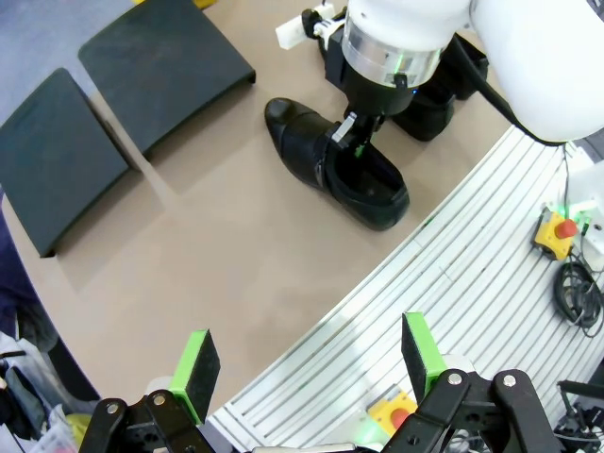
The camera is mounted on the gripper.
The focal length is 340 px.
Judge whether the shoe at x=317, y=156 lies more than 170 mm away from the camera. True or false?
True

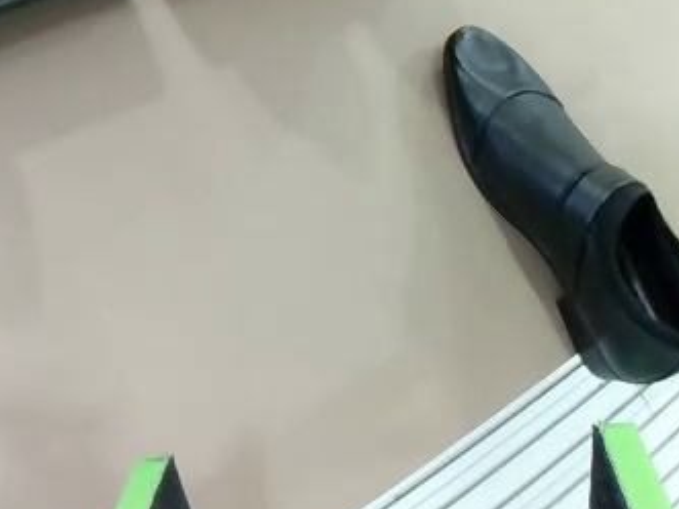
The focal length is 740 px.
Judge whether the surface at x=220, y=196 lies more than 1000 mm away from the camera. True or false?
False

